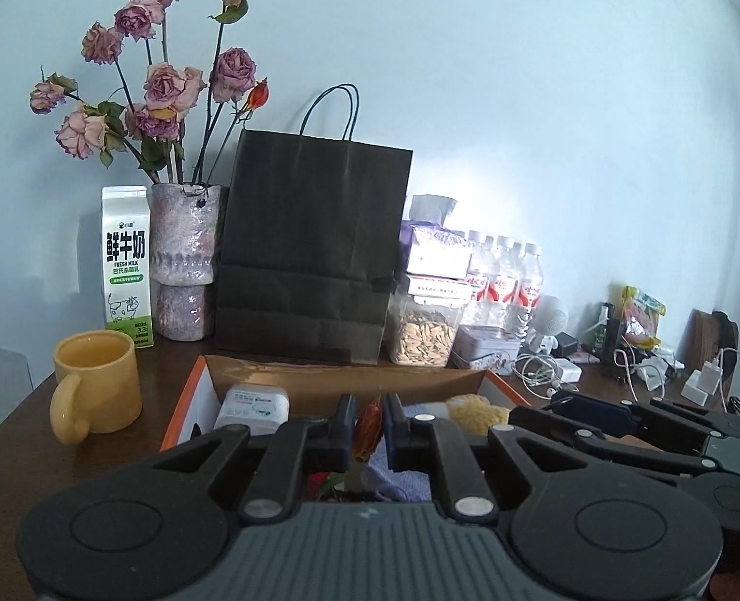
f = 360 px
Next: point (253,421) or point (557,67), which is closer to the camera? Return JSON.
=> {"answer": "point (253,421)"}
Say how far point (169,270) is from point (180,597). In cm, please. Return JSON.
=> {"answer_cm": 51.0}
Distance of point (68,310) from the lens (cm)? Return JSON.
=> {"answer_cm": 56.0}
Which object lies further away from the lens, point (519,107) or point (180,597)? Return JSON.
=> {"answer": "point (519,107)"}
